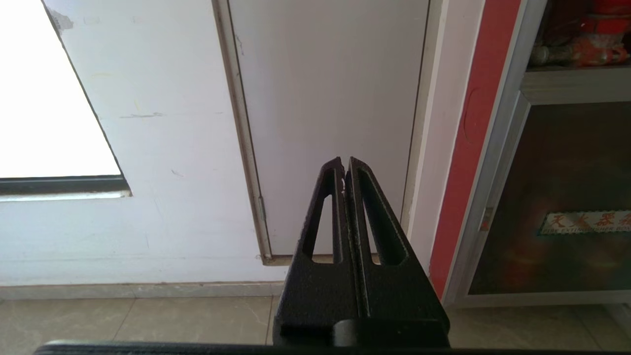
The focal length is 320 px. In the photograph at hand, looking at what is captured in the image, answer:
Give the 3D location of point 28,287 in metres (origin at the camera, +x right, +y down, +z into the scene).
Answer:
(-1.329, 0.494, 1.463)

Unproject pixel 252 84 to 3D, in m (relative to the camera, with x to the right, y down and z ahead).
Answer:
(-0.184, -0.280, 0.923)

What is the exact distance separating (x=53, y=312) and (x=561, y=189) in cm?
202.9

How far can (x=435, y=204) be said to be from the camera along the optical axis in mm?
1091

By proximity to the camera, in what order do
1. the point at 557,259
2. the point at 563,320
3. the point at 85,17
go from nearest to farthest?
the point at 85,17, the point at 557,259, the point at 563,320

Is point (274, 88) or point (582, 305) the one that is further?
point (582, 305)

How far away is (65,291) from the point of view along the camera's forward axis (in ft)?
4.795

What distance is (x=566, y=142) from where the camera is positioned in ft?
2.503

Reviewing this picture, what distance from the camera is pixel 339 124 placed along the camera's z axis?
3.240ft

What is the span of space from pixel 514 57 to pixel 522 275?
731 mm

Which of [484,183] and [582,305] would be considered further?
[582,305]

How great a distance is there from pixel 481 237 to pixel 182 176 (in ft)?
3.172

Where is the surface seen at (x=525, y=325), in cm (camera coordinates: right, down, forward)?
(77.4, 53.5, 117.2)

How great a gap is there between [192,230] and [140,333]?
1.638 ft

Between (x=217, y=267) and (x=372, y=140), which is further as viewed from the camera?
(x=217, y=267)

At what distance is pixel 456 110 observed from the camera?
907 millimetres

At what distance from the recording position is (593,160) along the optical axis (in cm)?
79.2

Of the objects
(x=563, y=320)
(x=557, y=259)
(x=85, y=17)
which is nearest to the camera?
(x=85, y=17)

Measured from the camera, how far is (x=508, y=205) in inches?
34.26

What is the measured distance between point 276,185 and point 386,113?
444 mm

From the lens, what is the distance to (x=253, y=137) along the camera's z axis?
3.351 feet

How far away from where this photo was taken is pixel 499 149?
770 mm

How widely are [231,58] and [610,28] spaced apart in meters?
0.881
